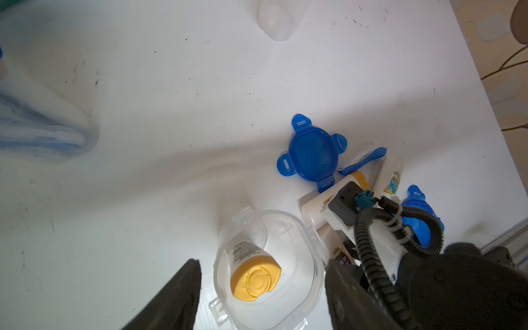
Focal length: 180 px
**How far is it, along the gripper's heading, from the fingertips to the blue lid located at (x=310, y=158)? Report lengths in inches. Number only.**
8.1

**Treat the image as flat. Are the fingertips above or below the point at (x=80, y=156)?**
below

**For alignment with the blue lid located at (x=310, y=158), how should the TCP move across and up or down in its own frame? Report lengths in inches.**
3.0 right, 1.5 down

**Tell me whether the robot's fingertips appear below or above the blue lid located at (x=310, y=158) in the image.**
below

